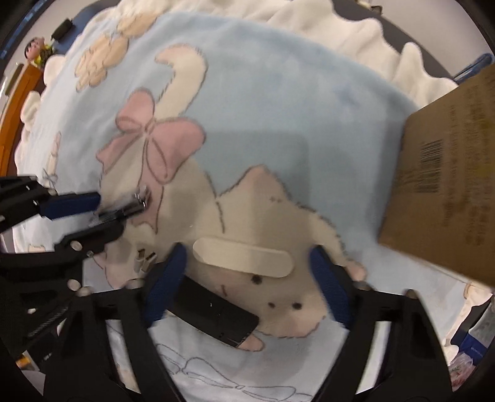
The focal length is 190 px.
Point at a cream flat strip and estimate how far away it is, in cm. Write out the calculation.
Pixel: (244, 258)
Edges: (192, 246), (293, 268)
Apparent span = √((293 - 192)² + (268 - 246)²) = 103 px
True span ≈ 6.6 cm
Distance = focal length × true span / apparent span = 190 × 6.6 / 103 = 12.2 cm
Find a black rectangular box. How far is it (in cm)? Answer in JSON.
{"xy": [216, 312], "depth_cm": 11.2}
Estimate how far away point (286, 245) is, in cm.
11.9
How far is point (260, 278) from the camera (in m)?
0.120
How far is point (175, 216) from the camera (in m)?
0.123
